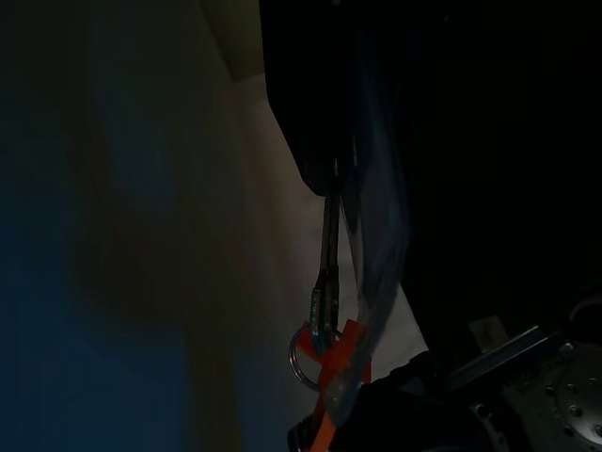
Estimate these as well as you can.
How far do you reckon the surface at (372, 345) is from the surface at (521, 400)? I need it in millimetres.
About 147 mm.
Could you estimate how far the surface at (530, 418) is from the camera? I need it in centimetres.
About 16.9 cm.
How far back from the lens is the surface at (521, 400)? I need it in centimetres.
About 17.3 cm.
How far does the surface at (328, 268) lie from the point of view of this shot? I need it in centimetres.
About 9.2 cm.
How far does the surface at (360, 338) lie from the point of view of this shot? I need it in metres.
About 0.071 m.
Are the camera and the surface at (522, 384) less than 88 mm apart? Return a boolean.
False
